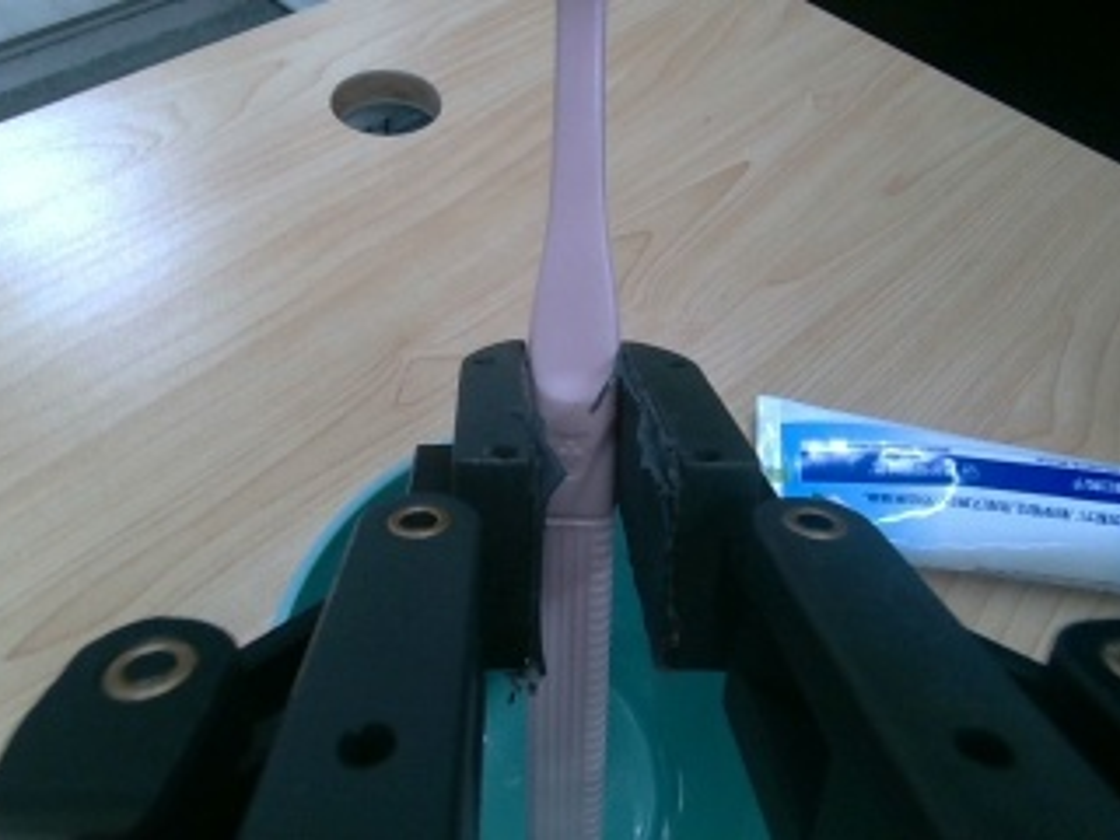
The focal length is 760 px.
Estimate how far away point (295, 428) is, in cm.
24.1
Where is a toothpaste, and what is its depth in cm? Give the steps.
Pixel: (992, 509)
Edges: (999, 573), (1022, 449)
Size in pixels = √((1022 - 999)² + (573 - 449)²) = 126 px
Real size ≈ 3.9 cm
Depth = focal length × real size / size in pixels = 760 × 3.9 / 126 = 23.5 cm
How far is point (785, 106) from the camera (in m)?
0.369
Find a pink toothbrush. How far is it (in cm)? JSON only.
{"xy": [572, 320], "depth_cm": 10.4}
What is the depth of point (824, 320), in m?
0.290
